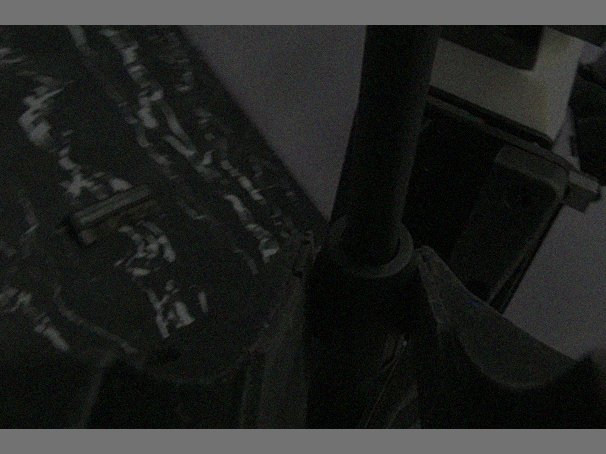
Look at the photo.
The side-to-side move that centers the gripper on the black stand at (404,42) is 0.3 in to the right.
